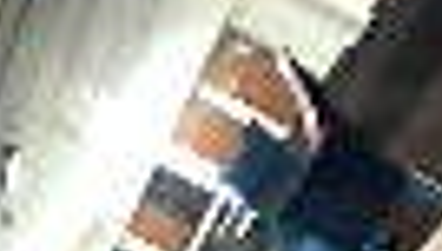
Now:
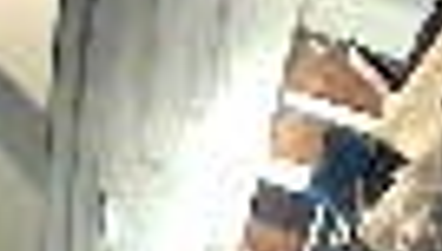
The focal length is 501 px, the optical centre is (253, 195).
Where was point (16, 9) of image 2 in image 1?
out of view
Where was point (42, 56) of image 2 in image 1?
out of view
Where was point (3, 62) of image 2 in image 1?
out of view
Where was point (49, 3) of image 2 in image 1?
out of view
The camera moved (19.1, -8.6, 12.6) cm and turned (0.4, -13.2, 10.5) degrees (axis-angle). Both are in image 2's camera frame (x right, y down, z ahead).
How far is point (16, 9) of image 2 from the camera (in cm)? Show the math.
Match in image 1: out of view, so can't triangulate
Estimated depth ≈ 338.4 cm
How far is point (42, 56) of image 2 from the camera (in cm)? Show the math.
Match in image 1: out of view, so can't triangulate
Estimated depth ≈ 347.5 cm
